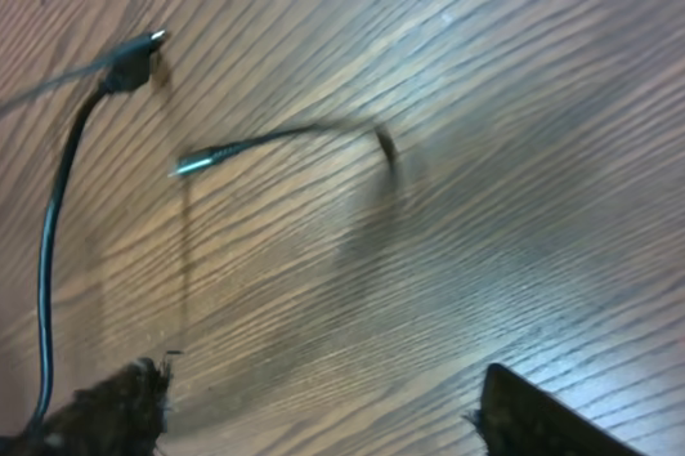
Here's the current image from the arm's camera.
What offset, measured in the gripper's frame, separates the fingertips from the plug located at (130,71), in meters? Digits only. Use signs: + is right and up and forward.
-0.118, 0.055, 0.188
